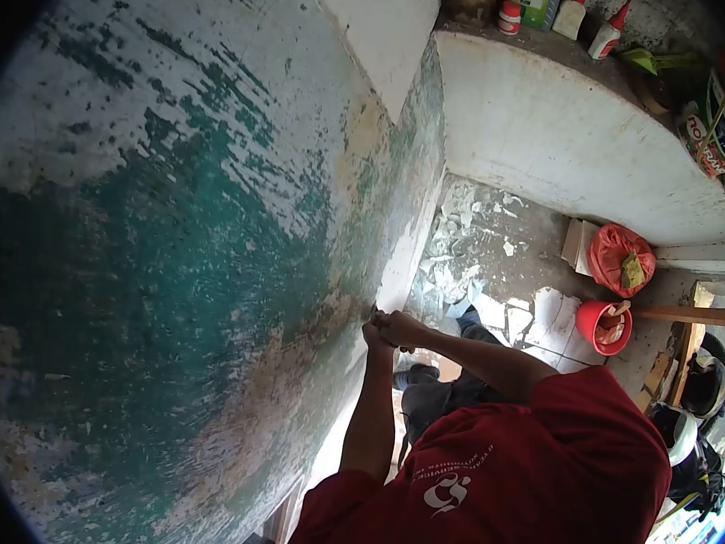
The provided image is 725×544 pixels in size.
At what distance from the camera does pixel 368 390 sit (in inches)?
18.97

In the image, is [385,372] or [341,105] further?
[385,372]

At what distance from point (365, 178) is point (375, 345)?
341mm

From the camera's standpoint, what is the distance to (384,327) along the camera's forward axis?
0.58m

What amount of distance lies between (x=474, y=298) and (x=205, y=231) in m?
1.31

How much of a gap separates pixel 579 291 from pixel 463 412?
1.17 m

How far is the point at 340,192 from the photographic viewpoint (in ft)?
1.07

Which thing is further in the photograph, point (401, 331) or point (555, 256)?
point (555, 256)

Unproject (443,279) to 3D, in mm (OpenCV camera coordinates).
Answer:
(397, 36, 1333)

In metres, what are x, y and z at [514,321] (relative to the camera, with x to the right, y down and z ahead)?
(0.755, 0.243, 1.228)

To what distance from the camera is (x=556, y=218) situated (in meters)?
1.14

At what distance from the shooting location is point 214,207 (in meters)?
0.16

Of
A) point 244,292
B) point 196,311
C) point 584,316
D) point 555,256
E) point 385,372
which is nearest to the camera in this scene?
point 196,311

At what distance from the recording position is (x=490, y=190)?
1200 mm

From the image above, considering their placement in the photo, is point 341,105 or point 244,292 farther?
point 341,105

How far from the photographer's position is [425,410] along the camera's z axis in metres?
0.61

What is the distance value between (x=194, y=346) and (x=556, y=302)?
1495 millimetres

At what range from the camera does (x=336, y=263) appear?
389mm

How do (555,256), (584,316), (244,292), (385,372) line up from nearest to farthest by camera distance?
(244,292), (385,372), (584,316), (555,256)

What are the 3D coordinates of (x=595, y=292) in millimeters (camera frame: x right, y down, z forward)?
(1197, 95, 1063)

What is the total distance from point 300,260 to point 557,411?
328 mm

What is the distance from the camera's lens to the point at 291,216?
24.8cm

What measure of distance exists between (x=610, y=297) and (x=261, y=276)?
156.5 centimetres
